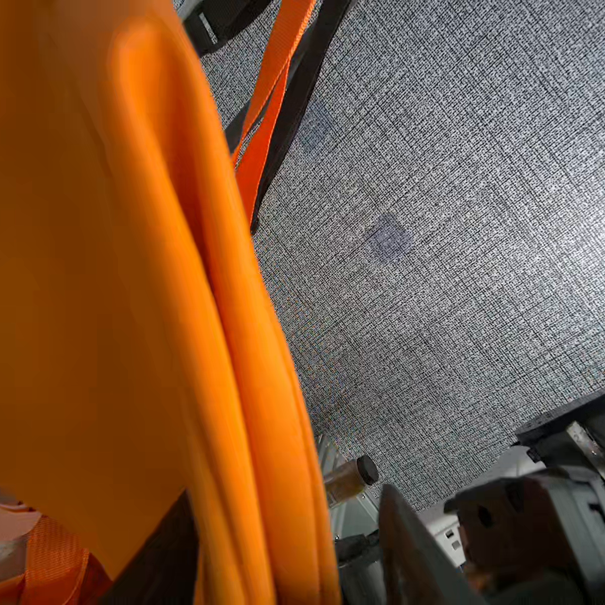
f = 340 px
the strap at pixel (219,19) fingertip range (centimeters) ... 27
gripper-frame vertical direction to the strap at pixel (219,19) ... up
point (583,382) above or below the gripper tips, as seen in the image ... above
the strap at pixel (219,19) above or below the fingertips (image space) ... above
